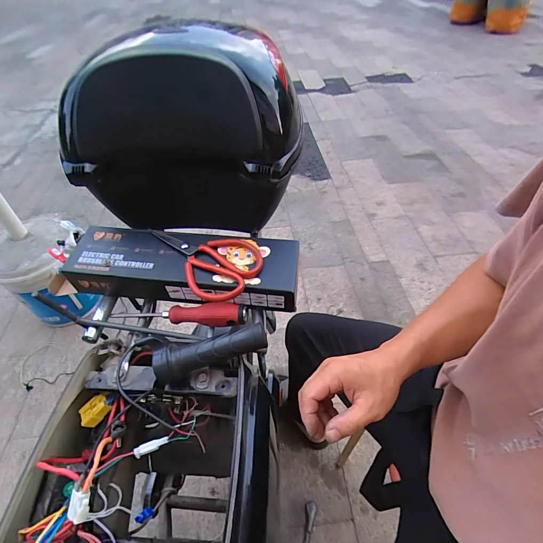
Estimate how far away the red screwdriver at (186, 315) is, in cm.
47.6
